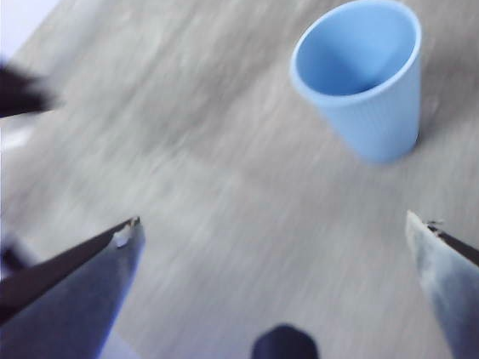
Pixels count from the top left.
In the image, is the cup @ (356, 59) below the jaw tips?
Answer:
No.
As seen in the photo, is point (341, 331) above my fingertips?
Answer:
No.
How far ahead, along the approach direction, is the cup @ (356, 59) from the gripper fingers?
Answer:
Counting only the direction the gripper points, the cup @ (356, 59) is ahead of the jaw tips by 0.184m.
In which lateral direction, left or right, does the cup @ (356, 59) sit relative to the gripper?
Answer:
To reach the cup @ (356, 59), the hand has to go right.
